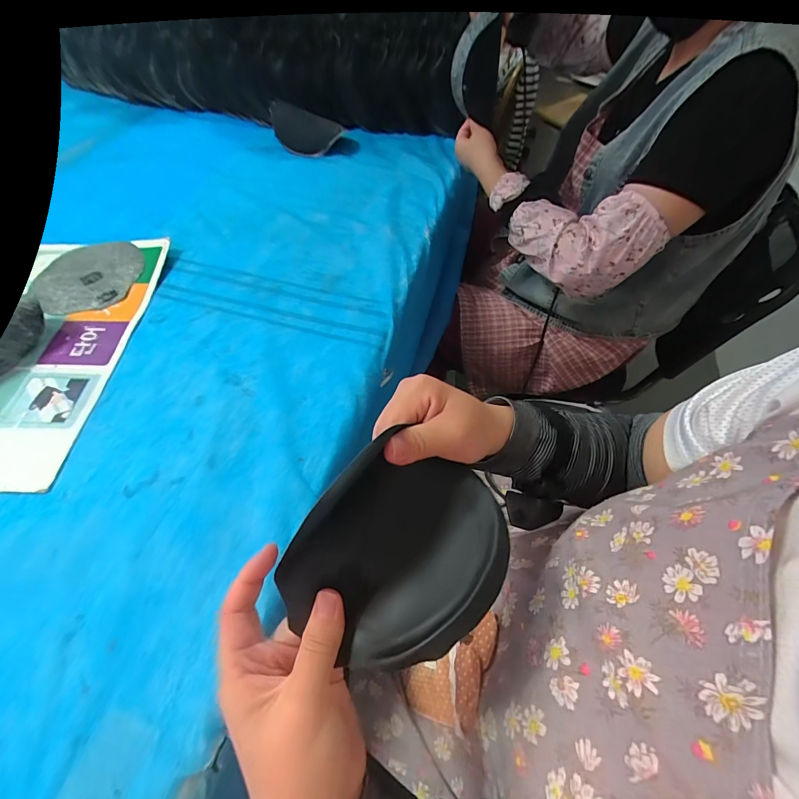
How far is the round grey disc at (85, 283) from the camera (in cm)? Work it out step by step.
Edge pixels: (28, 289), (143, 268)
Physical size ≈ 16.7 cm
Size in the image = sqrt((143 - 28)^2 + (289 - 268)^2) = 117 px
Focal length ≈ 380 px
Depth = focal length * physical size / size in the image = 380 * 16.7 / 117 = 54.2 cm
